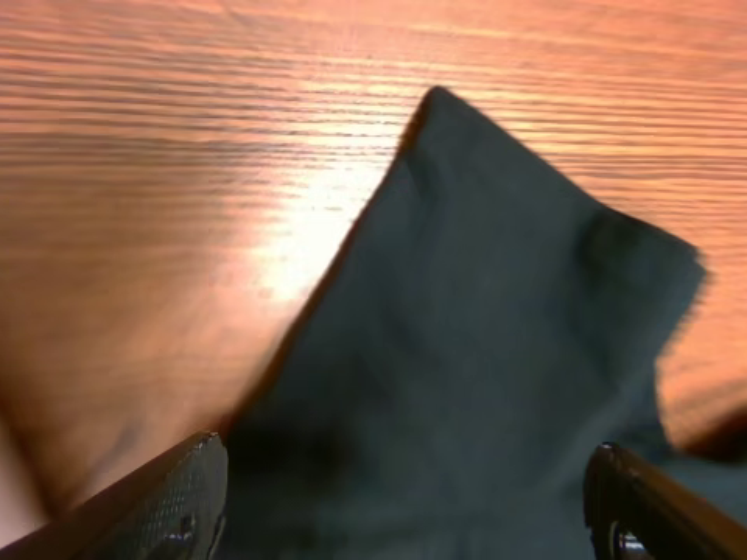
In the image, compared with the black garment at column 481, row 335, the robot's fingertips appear lower.
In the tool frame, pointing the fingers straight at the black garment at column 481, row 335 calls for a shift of 3 centimeters right and 3 centimeters down.
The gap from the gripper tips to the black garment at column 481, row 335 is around 11 centimeters.
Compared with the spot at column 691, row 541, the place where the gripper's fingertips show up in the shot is higher.
